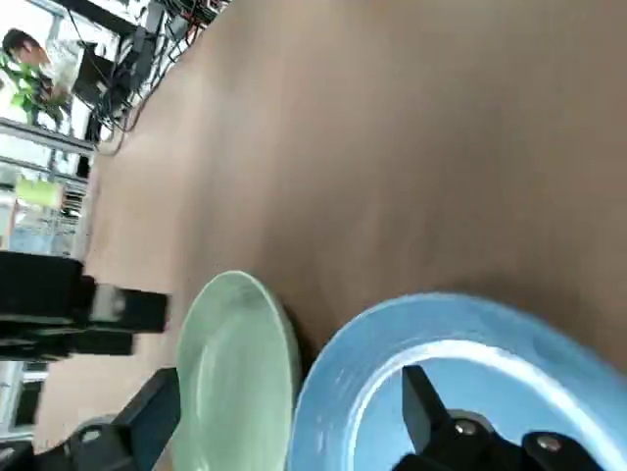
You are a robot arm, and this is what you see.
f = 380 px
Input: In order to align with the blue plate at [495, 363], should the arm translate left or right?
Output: right
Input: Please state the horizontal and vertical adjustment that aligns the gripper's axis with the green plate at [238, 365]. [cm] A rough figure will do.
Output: left: 6 and down: 8
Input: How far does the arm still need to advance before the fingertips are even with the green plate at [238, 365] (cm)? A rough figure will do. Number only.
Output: 18
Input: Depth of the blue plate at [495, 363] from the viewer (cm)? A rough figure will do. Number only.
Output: 17
